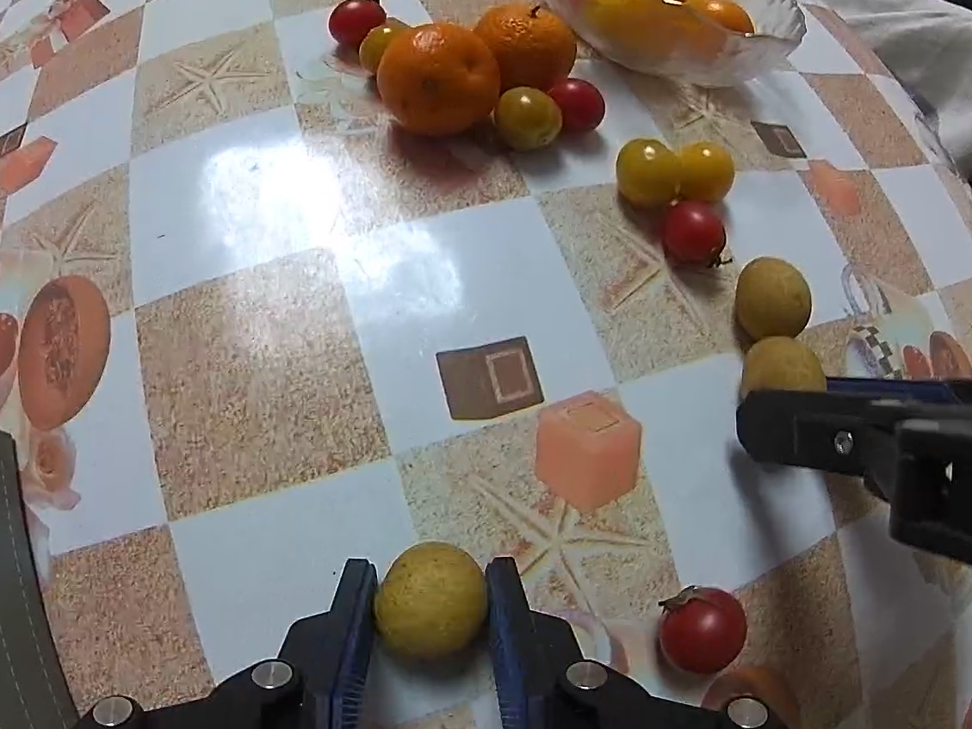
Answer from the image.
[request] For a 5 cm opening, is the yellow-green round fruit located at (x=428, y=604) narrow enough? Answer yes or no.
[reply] yes
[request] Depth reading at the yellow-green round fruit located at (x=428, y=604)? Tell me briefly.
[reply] That's 10.4 cm.
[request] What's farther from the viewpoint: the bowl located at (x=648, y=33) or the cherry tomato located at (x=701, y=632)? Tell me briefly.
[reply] the bowl
